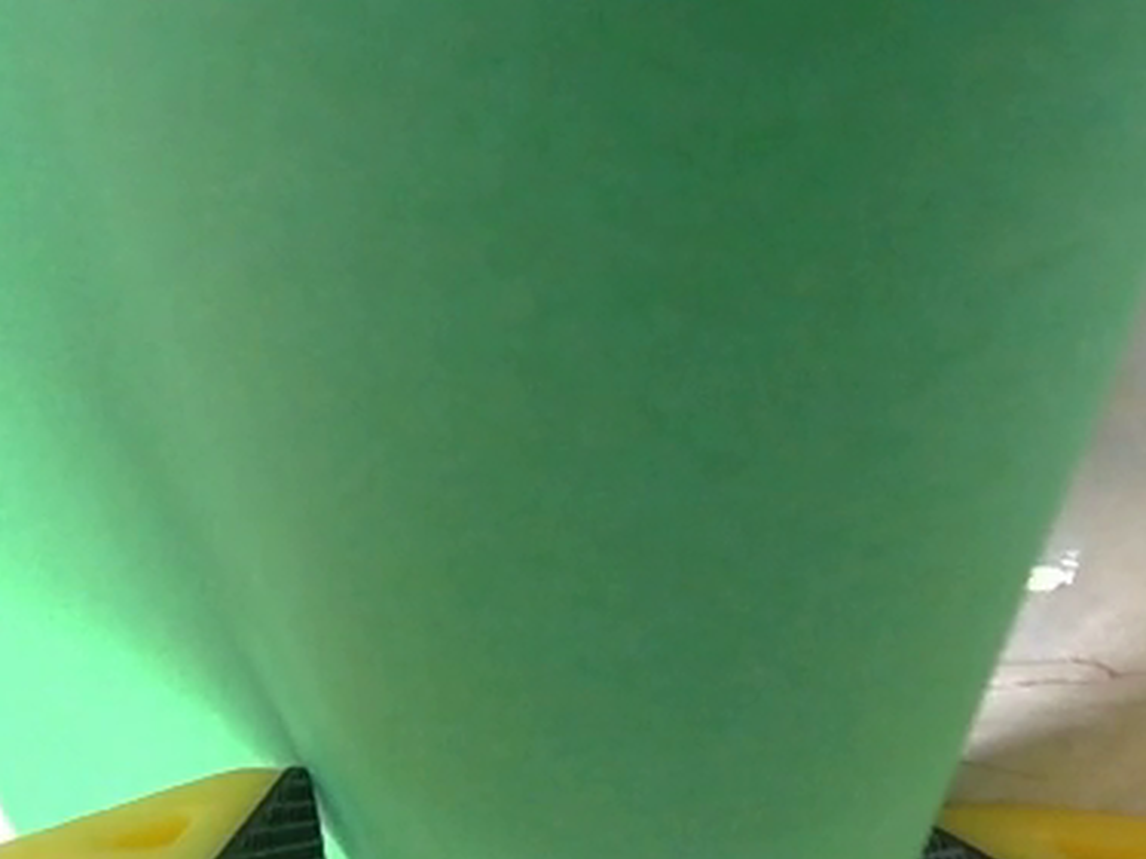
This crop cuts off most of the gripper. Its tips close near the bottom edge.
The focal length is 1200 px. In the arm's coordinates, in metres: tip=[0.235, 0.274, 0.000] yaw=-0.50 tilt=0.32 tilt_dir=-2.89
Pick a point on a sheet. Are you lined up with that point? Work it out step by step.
Sheet: pixel (566, 188)
Spot straight below the gripper: (631, 827)
Offset right in the picture ≈ -0.001 m
Offset up in the picture ≈ 0.060 m
Picture right, in the arm's axes = (cos(yaw), sin(yaw)) = (cos(-0.50), sin(-0.50)) = (0.878, -0.479)
Picture up, in the arm's axes = (-sin(yaw), cos(yaw)) = (0.479, 0.878)
Move = offset right × picture right + offset up × picture up = -0.001 × (0.878, -0.479) + 0.060 × (0.479, 0.878) = (0.028, 0.053) m
Goal = tip + move = (0.235, 0.274) + (0.028, 0.053) = (0.263, 0.327) m
Length of the move = √(0.028² + 0.053²) = 0.060 m
Lined up (within 0.02 m)? 0.060 ≥ 0.02, so no
